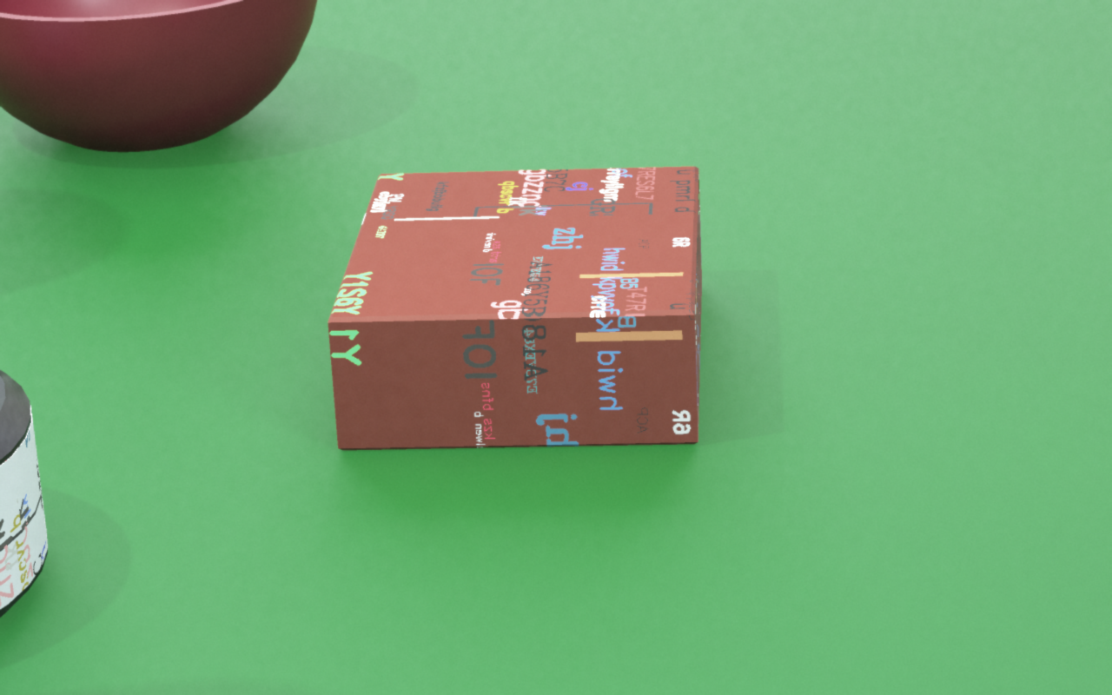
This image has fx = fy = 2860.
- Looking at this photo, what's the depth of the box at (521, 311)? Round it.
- 55 cm
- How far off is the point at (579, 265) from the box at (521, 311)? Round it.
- 3 cm
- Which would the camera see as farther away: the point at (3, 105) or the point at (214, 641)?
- the point at (3, 105)
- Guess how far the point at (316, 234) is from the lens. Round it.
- 68 cm
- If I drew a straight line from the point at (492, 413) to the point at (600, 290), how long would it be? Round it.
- 3 cm
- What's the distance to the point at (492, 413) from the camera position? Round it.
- 56 cm
